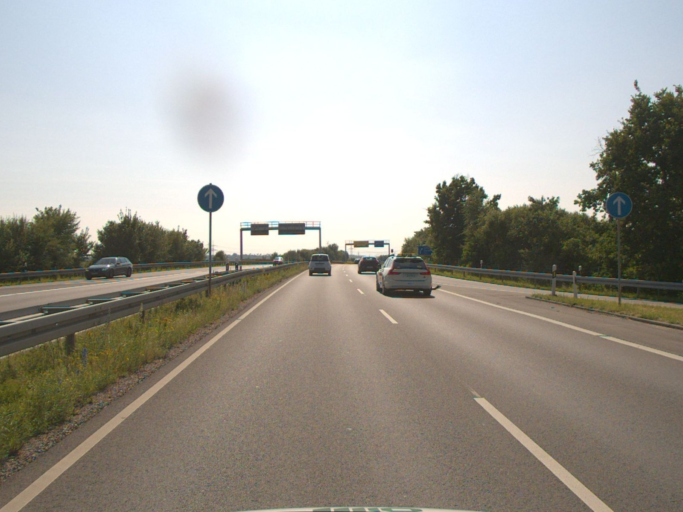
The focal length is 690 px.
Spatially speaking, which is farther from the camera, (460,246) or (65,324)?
(460,246)

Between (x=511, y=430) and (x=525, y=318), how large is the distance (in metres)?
11.2

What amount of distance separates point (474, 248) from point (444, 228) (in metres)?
13.7

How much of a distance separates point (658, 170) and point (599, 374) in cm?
2878

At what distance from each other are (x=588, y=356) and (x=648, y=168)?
26.9 metres

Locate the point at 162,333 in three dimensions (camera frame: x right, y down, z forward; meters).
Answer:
(-2.88, 1.18, 11.04)

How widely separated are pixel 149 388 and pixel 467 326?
8.60 metres

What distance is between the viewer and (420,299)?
23.7 m

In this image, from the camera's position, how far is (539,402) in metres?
7.27

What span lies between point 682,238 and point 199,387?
29.7 metres

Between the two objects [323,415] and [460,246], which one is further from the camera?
[460,246]

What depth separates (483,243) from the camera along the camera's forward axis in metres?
54.5

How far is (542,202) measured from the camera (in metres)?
45.5

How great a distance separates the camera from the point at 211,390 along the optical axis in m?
7.65

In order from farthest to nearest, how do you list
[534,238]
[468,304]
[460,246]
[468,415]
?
[460,246] → [534,238] → [468,304] → [468,415]

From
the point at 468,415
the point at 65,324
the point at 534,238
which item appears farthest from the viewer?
the point at 534,238

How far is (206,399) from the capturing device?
720 centimetres

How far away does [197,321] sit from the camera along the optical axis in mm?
14013

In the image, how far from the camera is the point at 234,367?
9.20 meters

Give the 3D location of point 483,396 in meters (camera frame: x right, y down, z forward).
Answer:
(1.55, 1.46, 7.55)

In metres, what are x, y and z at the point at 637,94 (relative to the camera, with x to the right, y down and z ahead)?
(15.13, -7.91, 35.52)

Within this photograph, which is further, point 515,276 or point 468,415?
point 515,276

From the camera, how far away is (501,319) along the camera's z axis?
16319 mm
